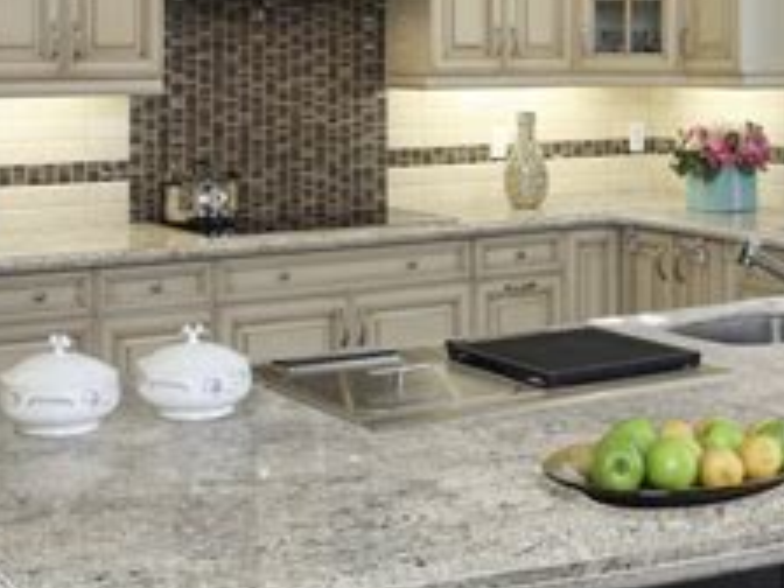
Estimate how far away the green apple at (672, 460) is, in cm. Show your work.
Opposite edges: (645, 463), (699, 463)
True span ≈ 7.5 cm
Span in pixels = 699 − 645 = 54 px
Focal length ≈ 1670 px
Distance from the camera = focal length × true span ÷ span in pixels = 1670 × 7.5 ÷ 54 = 231.9 cm
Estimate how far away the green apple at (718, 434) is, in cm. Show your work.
Opposite edges: (696, 430), (746, 435)
True span ≈ 7.2 cm
Span in pixels = √((746 − 696)² + (435 − 430)²) = 50 px
Distance from the camera = focal length × true span ÷ span in pixels = 1670 × 7.2 ÷ 50 = 240.5 cm
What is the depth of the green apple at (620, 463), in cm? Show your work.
Opposite edges: (589, 467), (645, 467)
True span ≈ 7.8 cm
Span in pixels = 645 − 589 = 56 px
Distance from the camera = focal length × true span ÷ span in pixels = 1670 × 7.8 ÷ 56 = 232.6 cm
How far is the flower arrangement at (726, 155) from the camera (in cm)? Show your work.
Opposite edges: (669, 155), (771, 147)
True span ≈ 37.5 cm
Span in pixels = √((771 − 669)² + (155 − 147)²) = 102 px
Distance from the camera = focal length × true span ÷ span in pixels = 1670 × 37.5 ÷ 102 = 614.0 cm
